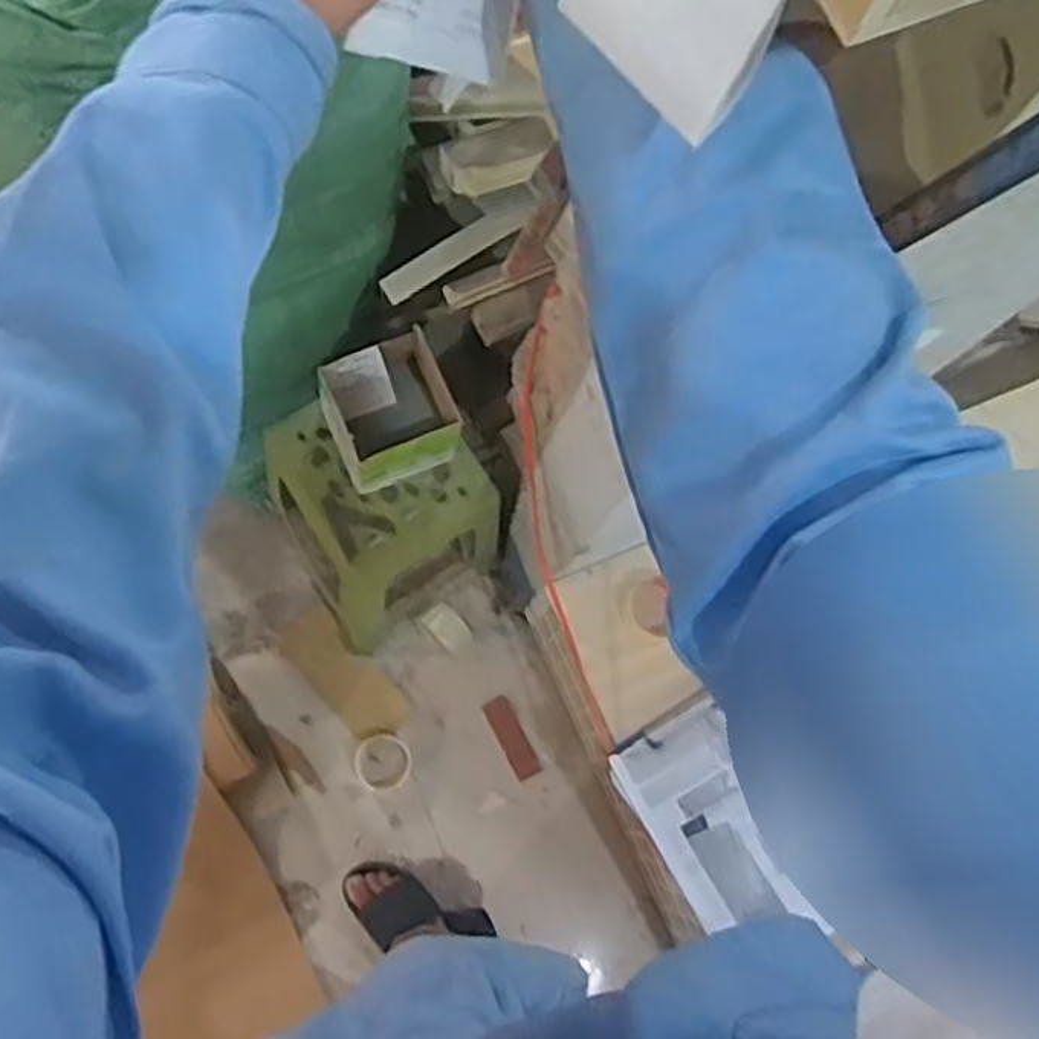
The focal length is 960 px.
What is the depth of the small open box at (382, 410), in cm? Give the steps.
Edges: (363, 349), (417, 474)
Actual size ≈ 17.9 cm
Apparent size = √((417 − 363)² + (474 − 349)²) = 136 px
Distance from the camera = focal length × actual size / apparent size = 960 × 17.9 / 136 = 126.4 cm
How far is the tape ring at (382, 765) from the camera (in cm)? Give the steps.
Edges: (352, 762), (414, 762)
Actual size ≈ 9.8 cm
Apparent size = 414 − 352 = 62 px
Distance from the camera = focal length × actual size / apparent size = 960 × 9.8 / 62 = 151.7 cm
